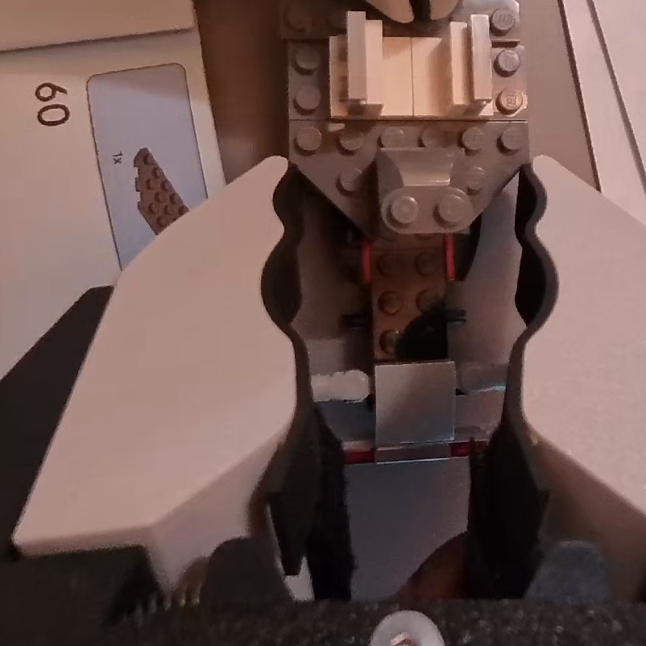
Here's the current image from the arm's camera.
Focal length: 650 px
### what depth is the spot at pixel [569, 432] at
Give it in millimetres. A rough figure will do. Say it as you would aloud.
Seventy-two millimetres

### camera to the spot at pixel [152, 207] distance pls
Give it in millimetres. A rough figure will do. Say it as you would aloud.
One hundred forty-four millimetres

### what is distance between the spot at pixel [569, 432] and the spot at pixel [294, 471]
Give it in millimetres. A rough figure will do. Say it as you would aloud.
Thirty-one millimetres

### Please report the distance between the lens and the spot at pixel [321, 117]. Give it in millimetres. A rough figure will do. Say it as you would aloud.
One hundred twenty-three millimetres

